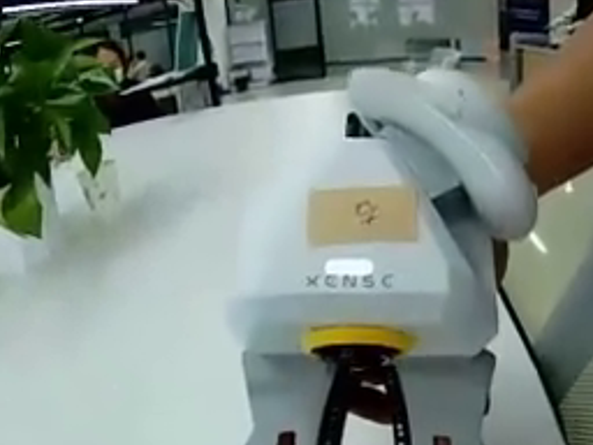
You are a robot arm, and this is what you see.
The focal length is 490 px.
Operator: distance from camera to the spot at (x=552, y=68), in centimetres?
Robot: Roughly 21 cm.
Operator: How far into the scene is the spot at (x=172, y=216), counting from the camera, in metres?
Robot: Around 0.70 m.
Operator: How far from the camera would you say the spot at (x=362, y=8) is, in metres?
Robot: Approximately 5.81 m.
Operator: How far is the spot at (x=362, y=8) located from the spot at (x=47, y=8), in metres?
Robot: About 3.71 m apart.
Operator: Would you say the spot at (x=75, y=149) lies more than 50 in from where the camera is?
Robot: no
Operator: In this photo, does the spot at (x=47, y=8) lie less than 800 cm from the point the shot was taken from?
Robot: yes
